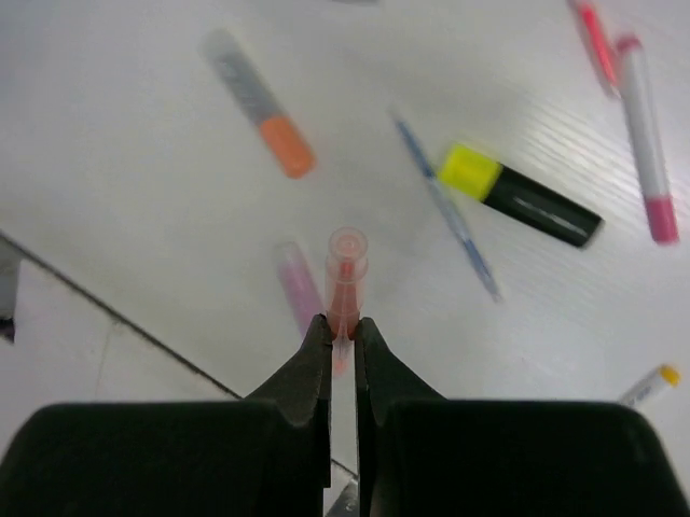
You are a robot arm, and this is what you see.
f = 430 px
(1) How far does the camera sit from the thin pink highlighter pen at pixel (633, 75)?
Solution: 24.1 cm
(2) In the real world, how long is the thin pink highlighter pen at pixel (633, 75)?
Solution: 12.5 cm
